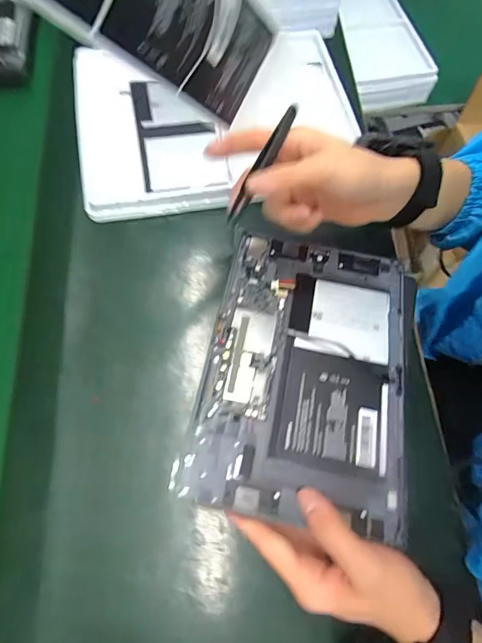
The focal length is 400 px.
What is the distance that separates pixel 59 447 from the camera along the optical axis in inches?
13.43

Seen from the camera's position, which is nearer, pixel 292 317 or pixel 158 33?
pixel 158 33

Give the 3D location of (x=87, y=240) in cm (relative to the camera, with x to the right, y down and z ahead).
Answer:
(-16.1, -8.5, 41.6)

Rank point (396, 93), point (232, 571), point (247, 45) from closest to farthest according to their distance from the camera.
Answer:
point (247, 45) < point (232, 571) < point (396, 93)

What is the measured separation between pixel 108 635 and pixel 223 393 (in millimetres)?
203

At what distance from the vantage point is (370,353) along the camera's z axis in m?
0.354

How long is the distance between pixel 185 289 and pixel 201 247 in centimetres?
4.9

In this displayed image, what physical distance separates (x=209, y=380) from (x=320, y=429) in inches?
3.86

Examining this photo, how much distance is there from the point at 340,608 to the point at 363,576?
0.032m

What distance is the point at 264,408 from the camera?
324mm

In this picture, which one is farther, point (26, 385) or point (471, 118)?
point (471, 118)

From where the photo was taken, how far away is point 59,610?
30.7cm

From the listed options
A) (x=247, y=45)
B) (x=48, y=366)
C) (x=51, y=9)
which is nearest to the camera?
(x=51, y=9)

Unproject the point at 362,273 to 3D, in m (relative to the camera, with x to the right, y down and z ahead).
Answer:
(0.120, -0.047, 0.396)

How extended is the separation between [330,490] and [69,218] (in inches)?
14.06

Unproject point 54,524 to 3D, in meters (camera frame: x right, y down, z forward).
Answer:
(-0.153, 0.166, 0.324)

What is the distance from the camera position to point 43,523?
0.324m

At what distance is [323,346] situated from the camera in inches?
13.95

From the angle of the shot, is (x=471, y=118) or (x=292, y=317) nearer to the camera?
(x=292, y=317)

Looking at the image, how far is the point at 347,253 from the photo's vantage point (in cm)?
40.4

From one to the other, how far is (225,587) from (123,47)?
1.239 feet

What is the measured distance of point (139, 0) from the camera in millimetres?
198

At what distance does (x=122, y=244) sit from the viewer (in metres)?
0.431
